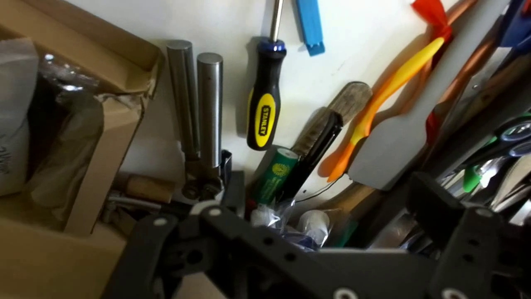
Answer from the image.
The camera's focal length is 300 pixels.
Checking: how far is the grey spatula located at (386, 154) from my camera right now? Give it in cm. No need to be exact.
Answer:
Maybe 29 centimetres.
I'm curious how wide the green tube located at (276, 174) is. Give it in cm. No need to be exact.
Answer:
Somewhere near 2 centimetres.
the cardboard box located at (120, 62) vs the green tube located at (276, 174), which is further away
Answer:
The green tube, I'd say.
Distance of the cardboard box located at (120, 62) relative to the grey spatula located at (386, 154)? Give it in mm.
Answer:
roughly 238 millimetres
